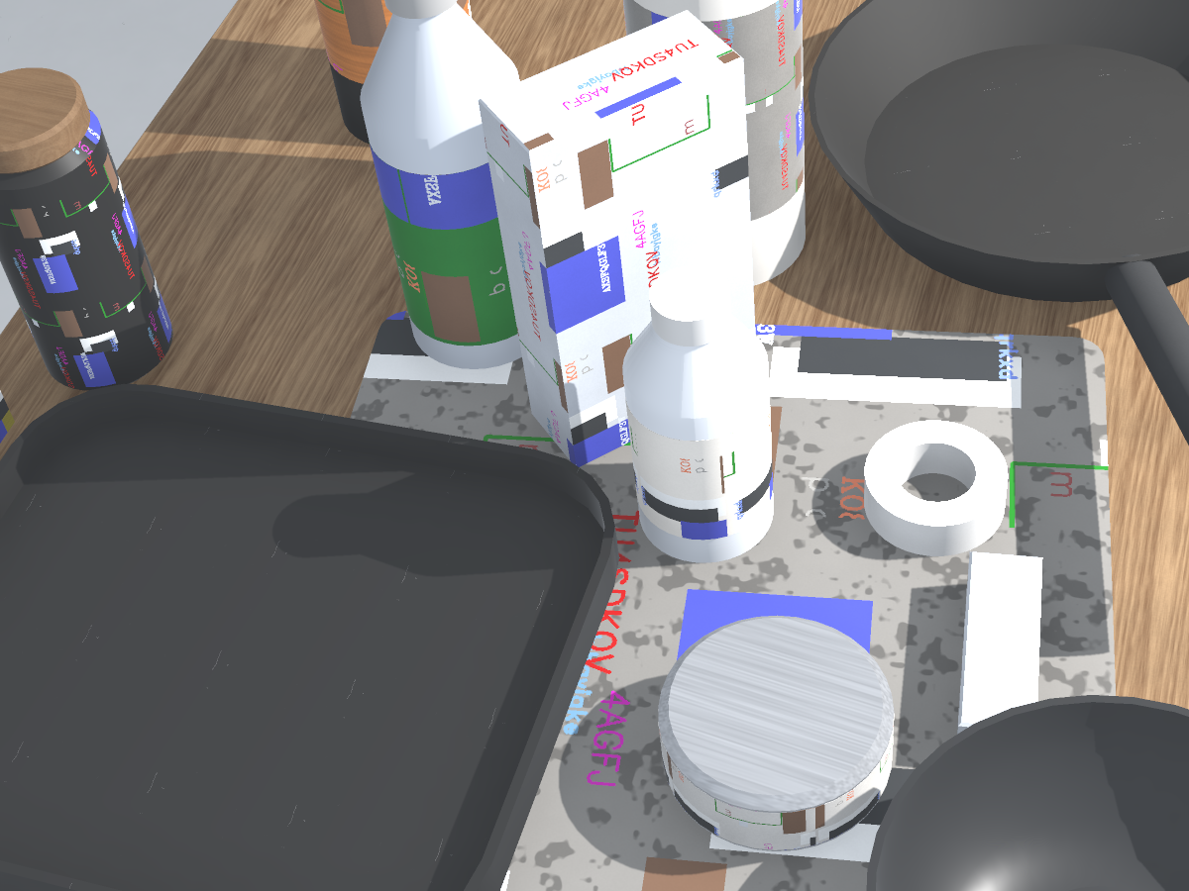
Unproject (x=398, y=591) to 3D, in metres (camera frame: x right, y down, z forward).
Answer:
(-0.080, 0.060, 0.777)

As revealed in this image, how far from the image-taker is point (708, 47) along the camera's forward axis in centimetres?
72.2

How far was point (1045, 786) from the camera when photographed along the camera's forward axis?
66.8 cm

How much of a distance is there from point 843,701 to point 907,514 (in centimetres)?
10.6

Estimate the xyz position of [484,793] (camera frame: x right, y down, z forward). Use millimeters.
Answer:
(-41, 130, 708)

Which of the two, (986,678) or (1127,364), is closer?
(986,678)

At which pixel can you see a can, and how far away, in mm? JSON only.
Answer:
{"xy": [777, 733], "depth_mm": 676}

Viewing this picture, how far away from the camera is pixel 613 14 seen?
104.1 cm

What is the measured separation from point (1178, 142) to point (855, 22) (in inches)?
6.59

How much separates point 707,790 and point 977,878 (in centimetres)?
9.8

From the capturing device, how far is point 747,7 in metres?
0.773

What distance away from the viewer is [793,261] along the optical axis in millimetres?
893

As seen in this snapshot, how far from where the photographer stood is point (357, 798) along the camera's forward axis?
2.336 feet

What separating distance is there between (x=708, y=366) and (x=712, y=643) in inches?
4.06

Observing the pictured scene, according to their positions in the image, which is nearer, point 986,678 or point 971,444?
point 986,678

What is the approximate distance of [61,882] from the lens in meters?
0.679

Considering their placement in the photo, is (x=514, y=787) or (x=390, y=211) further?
(x=390, y=211)

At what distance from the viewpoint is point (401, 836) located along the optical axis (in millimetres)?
699
